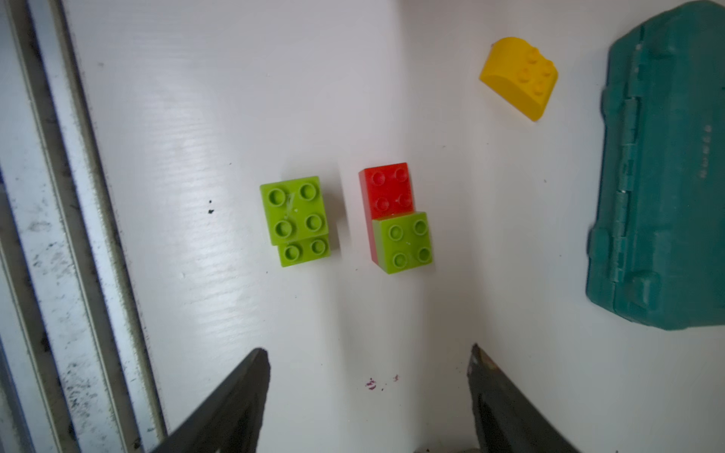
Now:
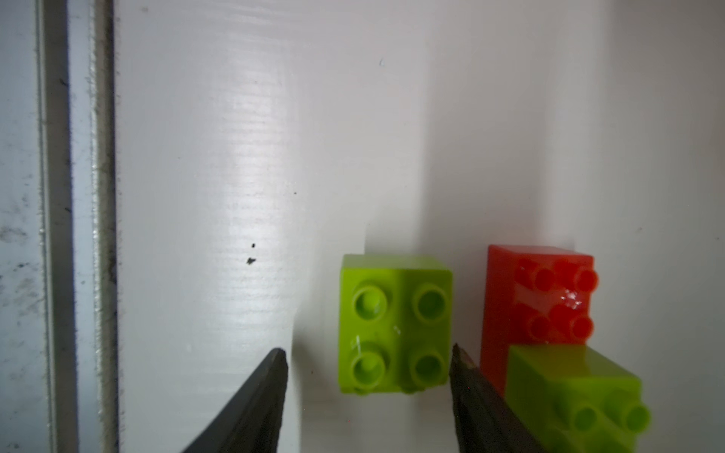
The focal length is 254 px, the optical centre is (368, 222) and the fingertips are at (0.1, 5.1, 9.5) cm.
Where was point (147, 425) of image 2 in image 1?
[163, 331]
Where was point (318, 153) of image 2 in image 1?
[239, 136]
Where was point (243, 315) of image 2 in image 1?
[214, 246]
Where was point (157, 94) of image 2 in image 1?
[122, 117]
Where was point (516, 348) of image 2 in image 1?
[375, 220]
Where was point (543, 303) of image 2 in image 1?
[382, 191]
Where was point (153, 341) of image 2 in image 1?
[156, 276]
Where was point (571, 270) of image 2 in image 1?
[392, 171]
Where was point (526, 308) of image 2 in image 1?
[374, 196]
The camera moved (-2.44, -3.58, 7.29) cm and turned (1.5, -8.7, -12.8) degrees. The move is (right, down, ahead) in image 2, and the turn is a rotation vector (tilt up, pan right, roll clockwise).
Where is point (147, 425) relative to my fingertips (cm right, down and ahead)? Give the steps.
In image 1: (163, 331)
Lens distortion: small
Corrected for the turn = (163, 331) rotated by (-1.5, 8.7, 12.8) degrees = (201, 287)
Shift in y = 287 − 425 = -138 px
Pixels from centre = 287 − 222 = 65 px
Depth = (focal length × move down − pixels from centre × move ahead) ÷ shift = (254 × (-3.58) − 65 × 7.29) ÷ (-138) = (-909.32 − 473.85) ÷ (-138) = -1383.17 ÷ (-138) = 10.0 cm
Right of the camera ≈ -8.8 cm
Down from the camera ≈ 7.5 cm
From the fingertips = (right, down, depth) − fingertips = (-8.8, 7.5, 10.0) − (0.1, 5.1, 9.5) = (-8.9, 2.4, 0.5) cm
Would closing now pinch that exact spot? no
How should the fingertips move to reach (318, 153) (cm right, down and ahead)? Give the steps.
In image 1: (239, 136)
Lens distortion: small, but non-square pixels can throw off triangulation
Estimated depth ≈ 10.1 cm
Right of the camera ≈ -2.0 cm
Down from the camera ≈ -2.5 cm
From the fingertips = (right, down, depth) − fingertips = (-2.0, -2.5, 10.1) − (0.1, 5.1, 9.5) = (-2.1, -7.6, 0.6) cm
Would closing now pinch that exact spot? no
